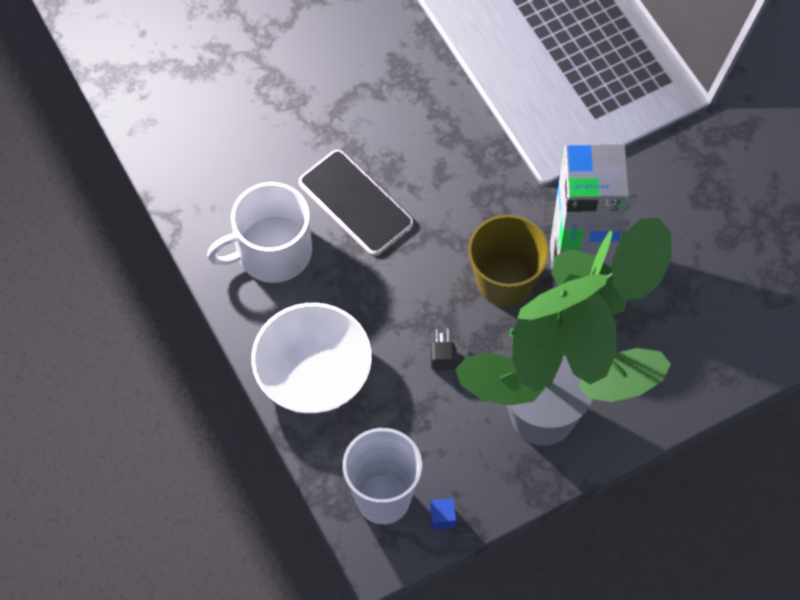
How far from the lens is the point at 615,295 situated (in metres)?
1.986

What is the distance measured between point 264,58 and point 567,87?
14.96 inches

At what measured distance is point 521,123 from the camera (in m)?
2.278

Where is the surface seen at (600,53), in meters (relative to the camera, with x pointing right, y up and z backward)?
(0.250, 0.307, -2.322)

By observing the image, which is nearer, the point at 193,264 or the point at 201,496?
the point at 193,264

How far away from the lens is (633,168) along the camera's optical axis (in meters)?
2.264

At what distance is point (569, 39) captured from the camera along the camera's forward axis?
2.330m

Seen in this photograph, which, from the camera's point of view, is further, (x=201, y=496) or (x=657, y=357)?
(x=201, y=496)

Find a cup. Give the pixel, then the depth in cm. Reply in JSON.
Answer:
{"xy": [507, 258], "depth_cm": 220.5}

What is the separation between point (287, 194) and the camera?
217.4 centimetres

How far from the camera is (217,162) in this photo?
2269mm

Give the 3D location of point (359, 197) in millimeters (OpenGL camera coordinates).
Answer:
(-49, 123, -2238)

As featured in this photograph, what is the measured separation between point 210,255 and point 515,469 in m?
0.428

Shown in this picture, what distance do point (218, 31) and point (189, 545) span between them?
0.826 meters

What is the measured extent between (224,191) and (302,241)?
0.519 feet

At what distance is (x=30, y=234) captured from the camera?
118.32 inches

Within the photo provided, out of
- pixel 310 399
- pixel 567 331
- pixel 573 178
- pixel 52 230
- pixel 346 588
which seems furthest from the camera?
pixel 52 230

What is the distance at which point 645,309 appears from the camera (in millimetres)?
2181

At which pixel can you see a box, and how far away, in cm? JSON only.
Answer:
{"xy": [590, 200], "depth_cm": 199.2}
